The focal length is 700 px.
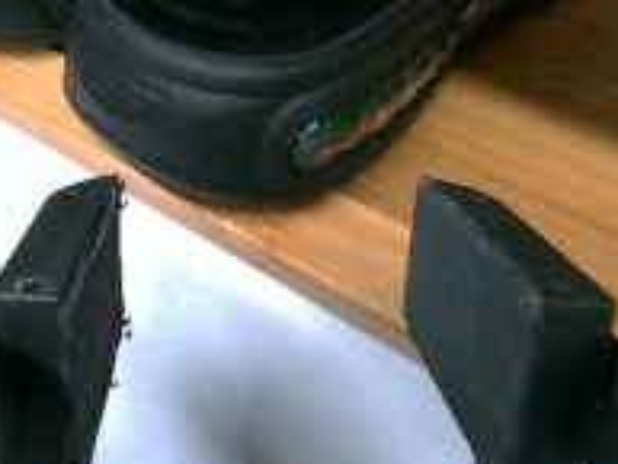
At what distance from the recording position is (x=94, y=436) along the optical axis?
0.080m

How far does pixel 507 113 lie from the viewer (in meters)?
0.168

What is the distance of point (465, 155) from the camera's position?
0.160m

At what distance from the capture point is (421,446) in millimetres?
130

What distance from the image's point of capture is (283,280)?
14.2 cm

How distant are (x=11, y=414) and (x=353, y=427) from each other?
2.89 inches

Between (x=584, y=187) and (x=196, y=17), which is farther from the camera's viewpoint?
(x=584, y=187)

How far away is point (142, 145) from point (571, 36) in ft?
0.380

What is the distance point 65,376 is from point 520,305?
1.87 inches

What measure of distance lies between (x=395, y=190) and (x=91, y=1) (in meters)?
0.075

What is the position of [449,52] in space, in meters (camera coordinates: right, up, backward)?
(0.031, 0.040, -0.158)

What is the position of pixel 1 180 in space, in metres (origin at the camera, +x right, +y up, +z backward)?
(-0.072, 0.012, -0.154)

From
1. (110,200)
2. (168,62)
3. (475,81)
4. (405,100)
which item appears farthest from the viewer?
(475,81)

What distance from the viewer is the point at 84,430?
75mm

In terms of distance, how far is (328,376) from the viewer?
135mm

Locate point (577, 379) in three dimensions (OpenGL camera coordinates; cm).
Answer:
(2.7, -1.5, -7.8)

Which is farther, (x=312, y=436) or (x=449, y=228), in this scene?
(x=312, y=436)

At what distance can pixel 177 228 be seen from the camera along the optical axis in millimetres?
150

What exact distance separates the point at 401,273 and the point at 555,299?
6.3 centimetres

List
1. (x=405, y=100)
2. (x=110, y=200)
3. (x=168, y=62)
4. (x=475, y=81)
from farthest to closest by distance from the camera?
1. (x=475, y=81)
2. (x=405, y=100)
3. (x=168, y=62)
4. (x=110, y=200)

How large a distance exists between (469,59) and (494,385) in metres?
0.113

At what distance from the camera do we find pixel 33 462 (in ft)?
0.234

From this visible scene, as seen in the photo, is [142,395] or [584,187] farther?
[584,187]
